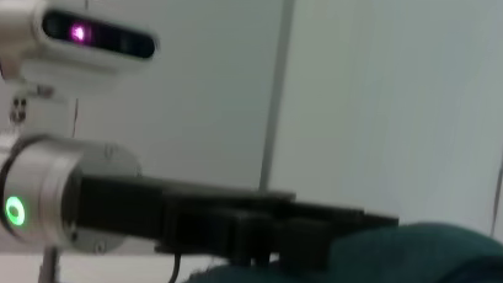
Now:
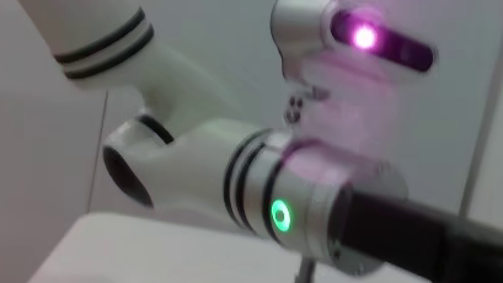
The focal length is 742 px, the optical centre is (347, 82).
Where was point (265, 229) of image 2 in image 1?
[2, 228]
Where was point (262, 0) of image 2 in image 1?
hidden
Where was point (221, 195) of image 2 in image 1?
out of view
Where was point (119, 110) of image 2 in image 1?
out of view
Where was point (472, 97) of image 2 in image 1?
[259, 81]
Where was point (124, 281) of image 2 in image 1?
out of view
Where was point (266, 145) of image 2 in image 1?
out of view
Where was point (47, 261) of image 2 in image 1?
out of view
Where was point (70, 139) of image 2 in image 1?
out of view
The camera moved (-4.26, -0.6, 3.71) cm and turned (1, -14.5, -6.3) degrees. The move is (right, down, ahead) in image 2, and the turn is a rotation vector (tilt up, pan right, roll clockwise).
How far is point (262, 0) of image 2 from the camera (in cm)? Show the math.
Match in image 1: hidden, so can't triangulate
Estimated depth ~ 141.8 cm
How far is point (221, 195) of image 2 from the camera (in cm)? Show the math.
Match in image 1: out of view, so can't triangulate
Estimated depth ~ 41.1 cm
